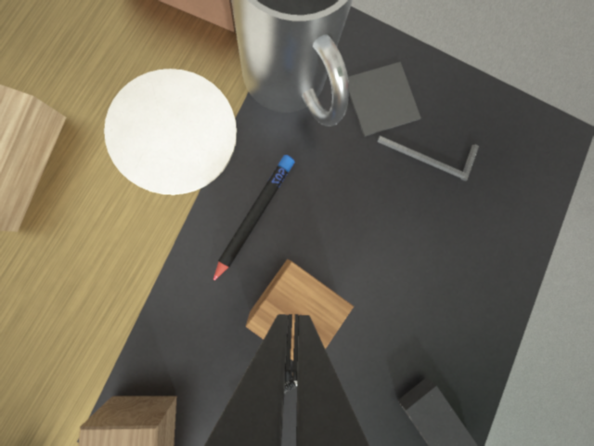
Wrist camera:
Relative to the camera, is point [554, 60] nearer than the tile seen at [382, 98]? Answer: no
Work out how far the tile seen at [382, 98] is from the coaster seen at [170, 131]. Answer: 17.5 cm
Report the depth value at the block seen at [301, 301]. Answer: 20.6 cm
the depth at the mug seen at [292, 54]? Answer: 18.6 cm
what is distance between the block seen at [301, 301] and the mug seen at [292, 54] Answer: 14.8 cm
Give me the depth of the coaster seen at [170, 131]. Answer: 25.2 cm
